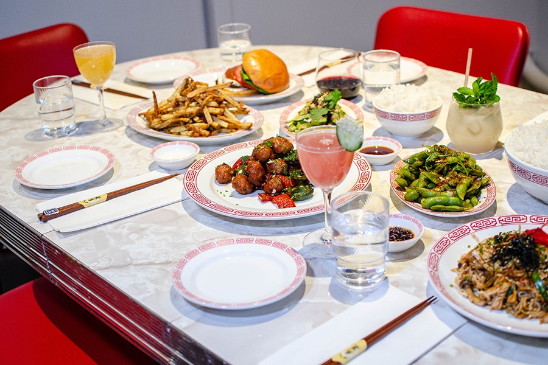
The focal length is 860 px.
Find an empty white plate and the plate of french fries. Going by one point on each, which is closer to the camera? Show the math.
Empty white plate: at (239, 274), depth ~ 106.7 cm
Plate of french fries: at (195, 115), depth ~ 147.4 cm
Depths: 106.7 < 147.4
Answer: empty white plate
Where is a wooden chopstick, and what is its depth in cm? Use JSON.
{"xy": [97, 199], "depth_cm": 125.6}
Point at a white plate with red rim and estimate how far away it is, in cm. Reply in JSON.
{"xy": [251, 202], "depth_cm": 123.8}
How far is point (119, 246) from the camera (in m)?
1.160
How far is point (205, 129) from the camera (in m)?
1.461
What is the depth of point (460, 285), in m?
1.009
